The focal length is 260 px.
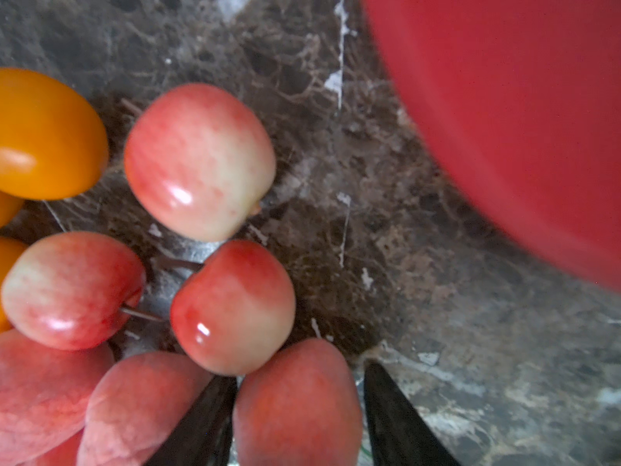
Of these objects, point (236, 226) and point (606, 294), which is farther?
point (606, 294)

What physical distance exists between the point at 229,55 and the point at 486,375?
0.133m

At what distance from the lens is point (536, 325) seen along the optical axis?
0.298 feet

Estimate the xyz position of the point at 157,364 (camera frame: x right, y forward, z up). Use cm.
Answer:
(-5.2, 8.6, -4.1)

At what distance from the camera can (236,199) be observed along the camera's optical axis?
5.9cm

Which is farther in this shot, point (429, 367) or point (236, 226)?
point (429, 367)

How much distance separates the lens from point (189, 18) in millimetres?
75

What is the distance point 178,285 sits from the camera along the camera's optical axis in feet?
0.331

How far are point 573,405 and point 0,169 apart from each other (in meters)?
0.192

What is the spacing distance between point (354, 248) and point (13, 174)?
98 millimetres

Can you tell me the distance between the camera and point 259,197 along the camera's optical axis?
0.065m

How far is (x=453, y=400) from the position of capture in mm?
102

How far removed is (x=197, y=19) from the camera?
0.246 ft

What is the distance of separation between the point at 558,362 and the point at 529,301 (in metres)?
0.025

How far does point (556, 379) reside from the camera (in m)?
0.096

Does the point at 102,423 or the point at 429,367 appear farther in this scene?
the point at 429,367

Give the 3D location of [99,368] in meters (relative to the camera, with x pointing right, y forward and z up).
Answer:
(-0.078, 0.093, -0.047)

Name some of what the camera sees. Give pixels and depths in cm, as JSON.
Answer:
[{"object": "pink peach", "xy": [297, 403], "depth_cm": 7.1}]
